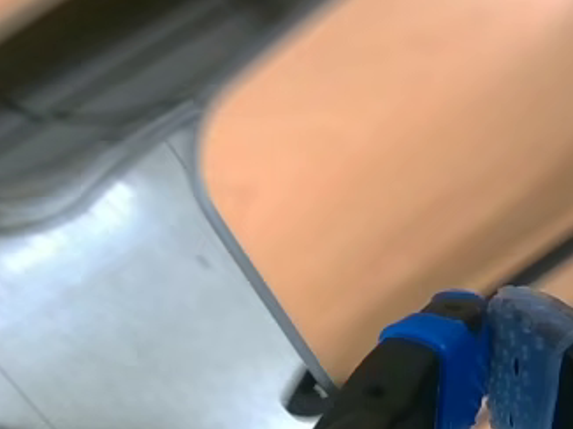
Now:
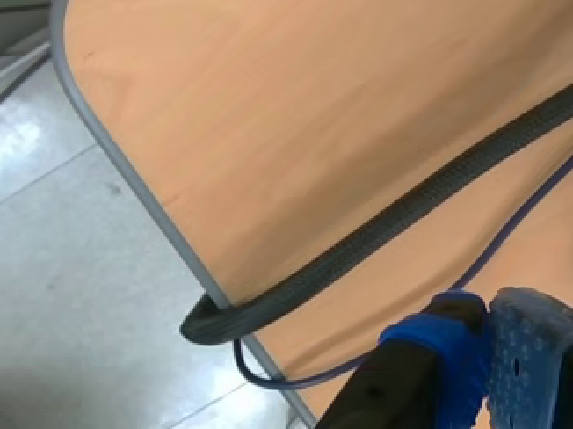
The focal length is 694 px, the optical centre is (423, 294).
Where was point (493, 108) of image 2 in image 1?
[571, 205]
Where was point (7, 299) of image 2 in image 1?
[102, 364]
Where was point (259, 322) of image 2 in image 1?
hidden
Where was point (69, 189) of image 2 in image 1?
[162, 261]
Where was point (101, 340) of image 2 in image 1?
[185, 402]
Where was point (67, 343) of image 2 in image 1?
[154, 406]
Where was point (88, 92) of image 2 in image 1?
[216, 200]
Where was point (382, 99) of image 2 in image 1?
[471, 200]
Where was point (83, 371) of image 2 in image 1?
out of view
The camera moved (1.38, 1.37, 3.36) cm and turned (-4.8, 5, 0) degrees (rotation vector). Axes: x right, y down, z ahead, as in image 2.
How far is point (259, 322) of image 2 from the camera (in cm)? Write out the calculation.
Same point in image 1: hidden, so can't triangulate
Depth ≈ 35.4 cm
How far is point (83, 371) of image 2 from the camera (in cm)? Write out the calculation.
Same point in image 1: out of view, so can't triangulate
Depth ≈ 108.1 cm
